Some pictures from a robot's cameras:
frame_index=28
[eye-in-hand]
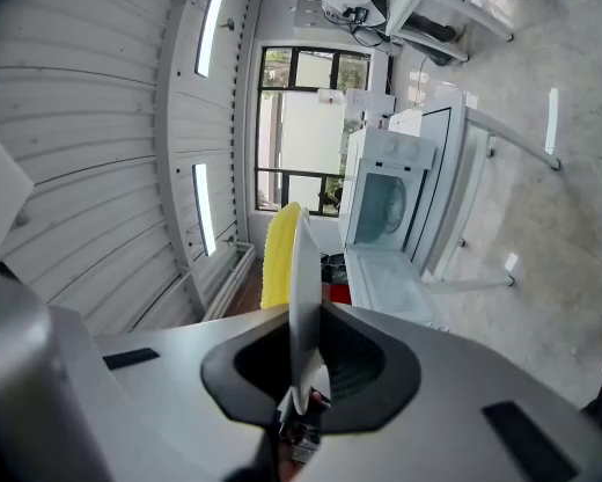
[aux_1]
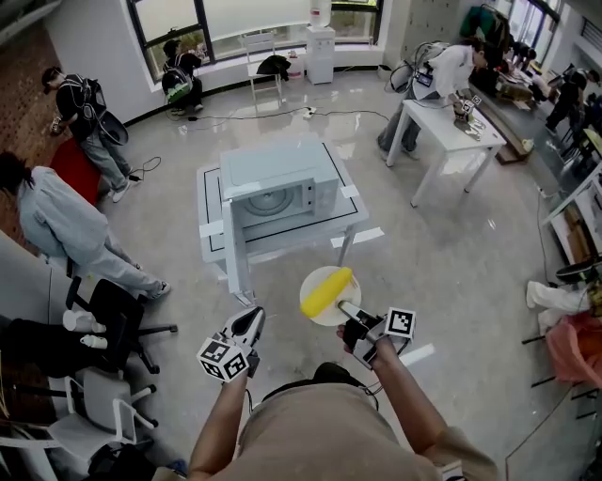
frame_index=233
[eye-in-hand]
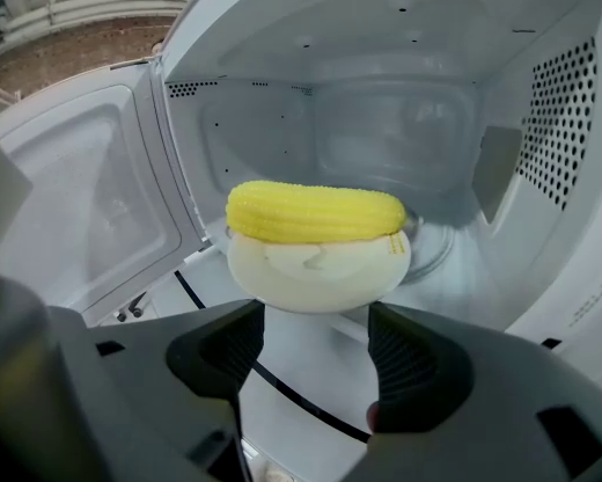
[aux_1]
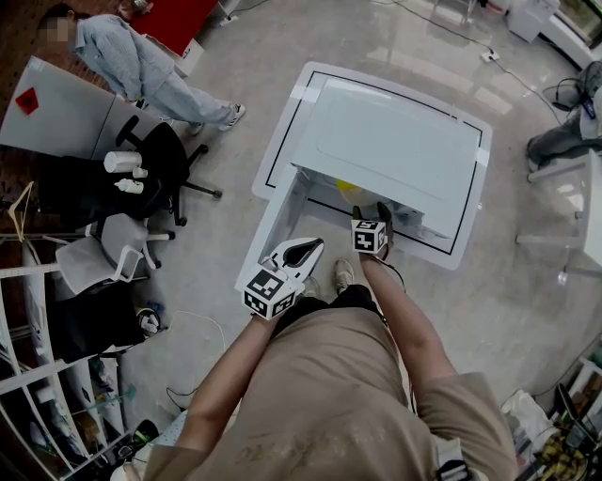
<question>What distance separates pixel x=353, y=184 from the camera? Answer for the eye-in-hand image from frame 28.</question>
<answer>0.57 m.</answer>
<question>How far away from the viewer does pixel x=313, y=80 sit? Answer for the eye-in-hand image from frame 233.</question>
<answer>0.25 m.</answer>
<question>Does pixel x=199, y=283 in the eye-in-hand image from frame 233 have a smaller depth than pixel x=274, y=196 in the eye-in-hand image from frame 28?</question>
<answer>Yes.</answer>
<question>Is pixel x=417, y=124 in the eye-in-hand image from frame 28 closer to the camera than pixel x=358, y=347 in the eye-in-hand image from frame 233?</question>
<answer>No.</answer>
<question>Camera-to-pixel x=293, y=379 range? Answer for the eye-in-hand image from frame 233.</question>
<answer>0.13 m.</answer>
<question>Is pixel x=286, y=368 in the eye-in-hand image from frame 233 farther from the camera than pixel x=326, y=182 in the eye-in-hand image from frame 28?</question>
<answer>No.</answer>
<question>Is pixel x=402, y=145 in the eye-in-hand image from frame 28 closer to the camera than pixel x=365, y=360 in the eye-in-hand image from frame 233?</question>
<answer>No.</answer>
